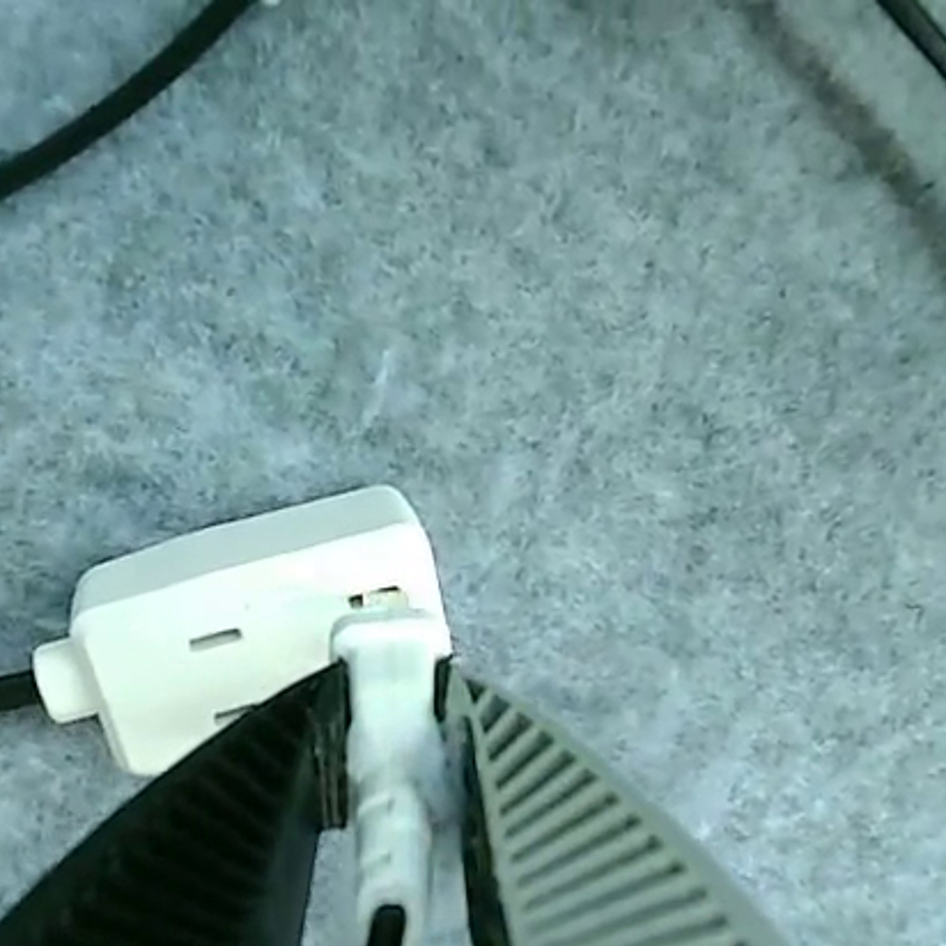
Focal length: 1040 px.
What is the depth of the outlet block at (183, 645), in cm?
14.1
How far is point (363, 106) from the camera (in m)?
0.133
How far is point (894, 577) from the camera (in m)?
0.176
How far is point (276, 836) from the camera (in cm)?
10.1
